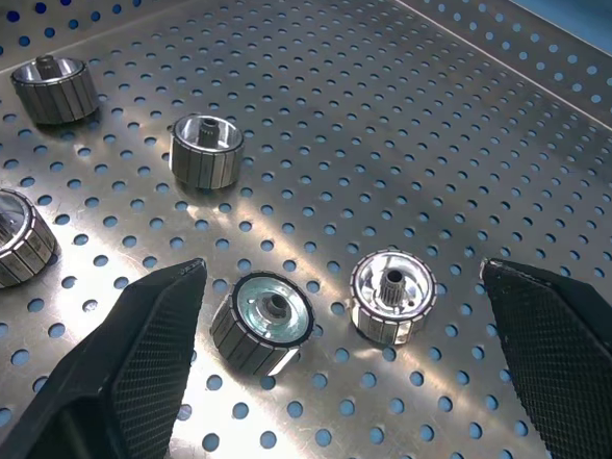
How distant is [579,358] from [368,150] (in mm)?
225

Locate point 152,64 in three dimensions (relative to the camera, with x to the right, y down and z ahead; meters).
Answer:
(-0.107, -0.116, 0.283)

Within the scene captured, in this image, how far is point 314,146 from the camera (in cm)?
27.2

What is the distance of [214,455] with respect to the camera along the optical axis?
0.165 metres

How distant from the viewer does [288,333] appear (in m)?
0.168

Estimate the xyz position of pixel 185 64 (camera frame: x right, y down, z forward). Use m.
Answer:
(-0.086, -0.119, 0.291)

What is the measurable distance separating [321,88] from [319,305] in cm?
17.2

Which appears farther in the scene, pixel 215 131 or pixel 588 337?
pixel 215 131

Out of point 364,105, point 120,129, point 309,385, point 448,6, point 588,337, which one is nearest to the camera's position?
point 588,337

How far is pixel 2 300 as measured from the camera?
180 mm

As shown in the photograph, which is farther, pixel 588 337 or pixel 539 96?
pixel 539 96

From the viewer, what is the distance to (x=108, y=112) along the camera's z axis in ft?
0.829

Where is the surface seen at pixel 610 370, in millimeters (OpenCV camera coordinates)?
(46, 21, 63)

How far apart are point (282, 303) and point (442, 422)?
9.6 centimetres

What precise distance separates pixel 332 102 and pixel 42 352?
23.6cm

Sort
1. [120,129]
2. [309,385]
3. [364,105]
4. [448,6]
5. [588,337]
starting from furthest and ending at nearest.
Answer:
[448,6] → [364,105] → [120,129] → [309,385] → [588,337]

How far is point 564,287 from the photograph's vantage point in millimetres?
78

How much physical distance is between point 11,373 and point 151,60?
0.705 ft

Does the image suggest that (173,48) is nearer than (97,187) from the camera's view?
No

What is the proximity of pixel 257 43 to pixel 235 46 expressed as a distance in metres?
0.018

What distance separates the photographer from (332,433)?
0.587 feet

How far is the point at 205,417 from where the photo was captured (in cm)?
17.2

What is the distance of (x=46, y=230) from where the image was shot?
0.187 meters
